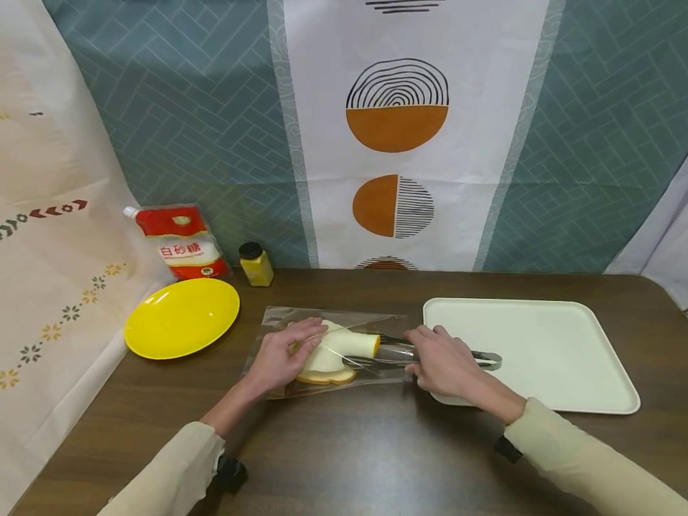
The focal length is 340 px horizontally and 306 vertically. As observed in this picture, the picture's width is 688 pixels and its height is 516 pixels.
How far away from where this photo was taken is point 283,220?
2.138 ft

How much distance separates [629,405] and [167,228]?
815mm

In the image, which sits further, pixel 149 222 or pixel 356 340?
pixel 149 222

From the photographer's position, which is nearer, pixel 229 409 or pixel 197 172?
pixel 229 409

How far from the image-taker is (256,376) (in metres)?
0.462

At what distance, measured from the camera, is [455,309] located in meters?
0.599

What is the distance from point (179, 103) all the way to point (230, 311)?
15.06 inches

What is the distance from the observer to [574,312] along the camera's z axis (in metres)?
0.572

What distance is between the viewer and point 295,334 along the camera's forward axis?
0.499 meters

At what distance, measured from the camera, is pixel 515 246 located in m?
0.652

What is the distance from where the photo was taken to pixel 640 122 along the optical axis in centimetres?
46.1

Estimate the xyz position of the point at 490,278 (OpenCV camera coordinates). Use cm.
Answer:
(31.9, 5.0, 71.6)

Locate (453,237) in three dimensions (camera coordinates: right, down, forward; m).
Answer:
(0.213, -0.045, 0.641)

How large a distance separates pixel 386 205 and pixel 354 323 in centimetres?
24.7

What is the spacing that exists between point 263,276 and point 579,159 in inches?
24.11

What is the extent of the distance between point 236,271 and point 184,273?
0.101m

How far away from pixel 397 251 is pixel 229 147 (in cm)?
37.6

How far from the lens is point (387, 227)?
66.4 cm

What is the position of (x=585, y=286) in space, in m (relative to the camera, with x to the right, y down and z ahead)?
(0.505, 0.066, 0.673)

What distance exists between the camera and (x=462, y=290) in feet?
2.246

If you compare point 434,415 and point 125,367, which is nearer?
point 434,415

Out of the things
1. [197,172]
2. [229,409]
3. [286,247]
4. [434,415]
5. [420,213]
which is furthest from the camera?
[286,247]

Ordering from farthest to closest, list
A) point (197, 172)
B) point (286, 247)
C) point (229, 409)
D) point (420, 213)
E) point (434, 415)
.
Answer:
point (286, 247)
point (420, 213)
point (197, 172)
point (434, 415)
point (229, 409)
